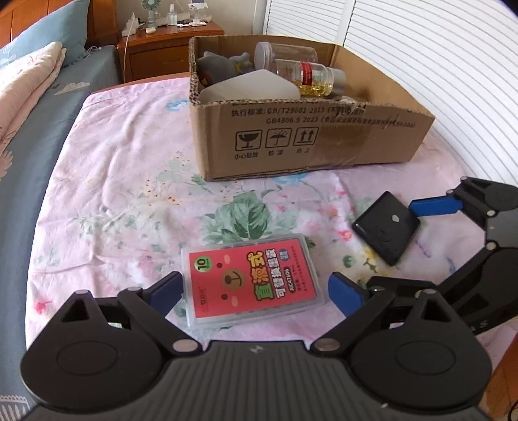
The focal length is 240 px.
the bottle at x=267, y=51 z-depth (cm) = 28.4
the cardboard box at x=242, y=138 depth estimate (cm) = 17.0
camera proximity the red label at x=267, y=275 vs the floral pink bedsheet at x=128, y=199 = red label
